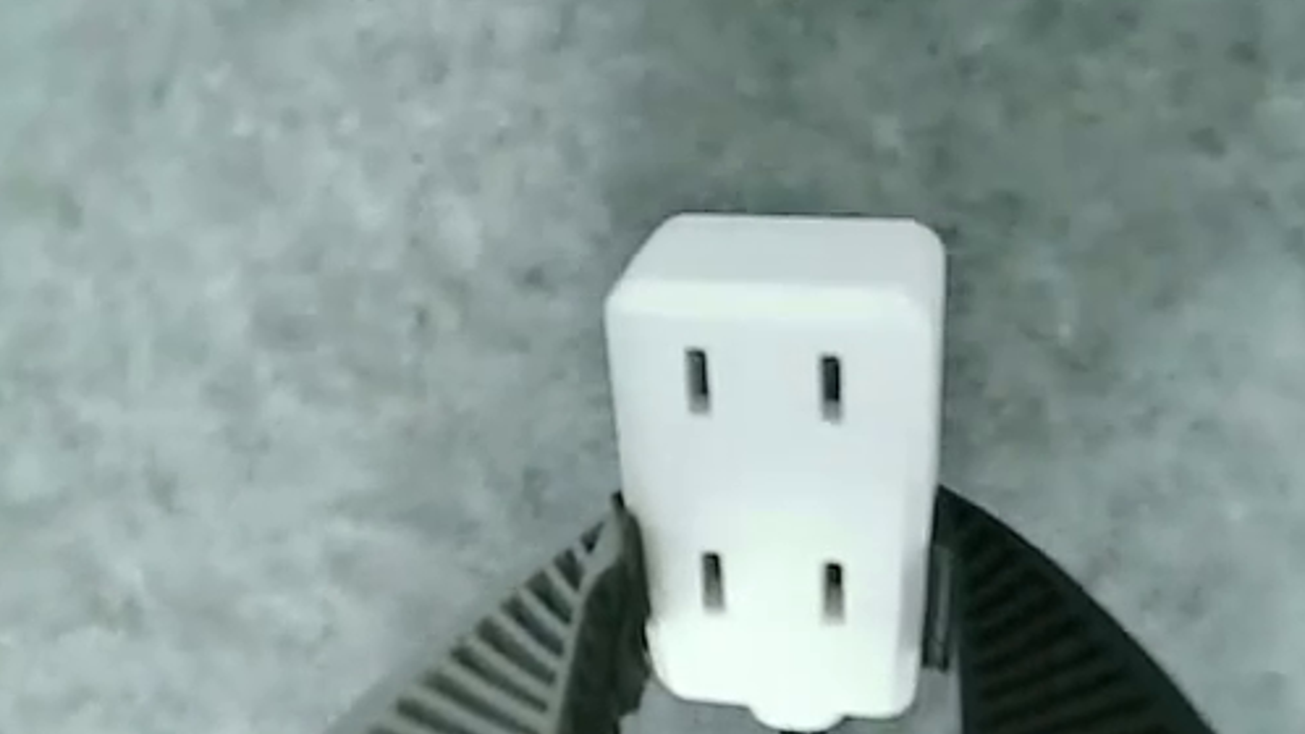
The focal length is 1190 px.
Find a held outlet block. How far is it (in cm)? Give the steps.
Position in the image: (776, 342)
Opposite edges: (620, 469), (937, 477)
Span in the image = sqrt((937 - 620)**2 + (477 - 469)**2) = 317 px
Actual span ~ 3.0 cm
Distance from the camera = focal length * actual span / span in the image = 1190 * 3.0 / 317 = 11.3 cm
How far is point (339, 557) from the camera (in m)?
0.151
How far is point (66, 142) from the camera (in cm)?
12.9
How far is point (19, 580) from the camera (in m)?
0.158
